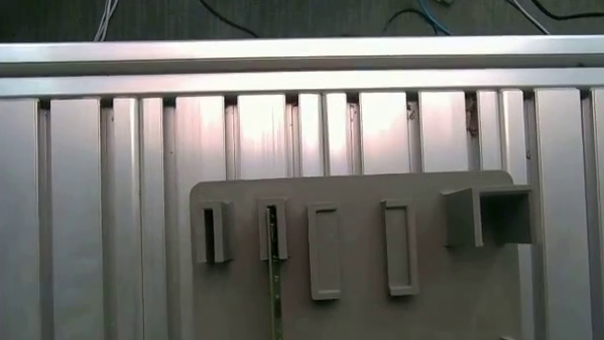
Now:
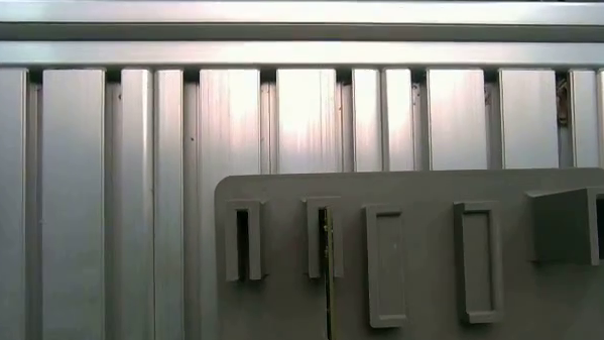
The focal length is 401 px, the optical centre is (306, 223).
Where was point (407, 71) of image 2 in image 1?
[343, 94]
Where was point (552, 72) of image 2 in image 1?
[461, 92]
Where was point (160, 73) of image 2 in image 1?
[144, 100]
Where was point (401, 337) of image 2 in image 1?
[340, 307]
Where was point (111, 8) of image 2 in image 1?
[102, 49]
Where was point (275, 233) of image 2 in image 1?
[237, 226]
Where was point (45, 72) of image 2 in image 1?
[52, 101]
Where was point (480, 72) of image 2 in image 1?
[403, 94]
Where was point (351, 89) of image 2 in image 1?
[298, 110]
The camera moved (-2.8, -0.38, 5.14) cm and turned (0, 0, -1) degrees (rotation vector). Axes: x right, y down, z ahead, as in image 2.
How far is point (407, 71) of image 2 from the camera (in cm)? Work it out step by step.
In image 1: (343, 94)
Lens distortion: small
With the camera's turn undone = (343, 94) rotated by (0, 0, 1) degrees = (345, 95)
Disparity in x = 345 - 407 = -62 px
Pixels from centre = 345 - 306 = 39 px
Depth = (focal length * move right - pixels from centre * move ahead) / disparity = (401 * (-2.8) - 39 * 5.14) / (-62) = (-1122.8 - 200.46) / (-62) = -1323.26 / (-62) = 21.3 cm
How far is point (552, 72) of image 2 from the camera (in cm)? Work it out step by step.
In image 1: (461, 92)
Lens distortion: small
With the camera's turn undone = (461, 92) rotated by (0, 0, 1) degrees = (463, 95)
Disparity in x = 463 - 552 = -89 px
Pixels from centre = 463 - 306 = 157 px
Depth = (focal length * move right - pixels from centre * move ahead) / disparity = (401 * (-2.8) - 157 * 5.14) / (-89) = (-1122.8 - 806.98) / (-89) = -1929.78 / (-89) = 21.7 cm
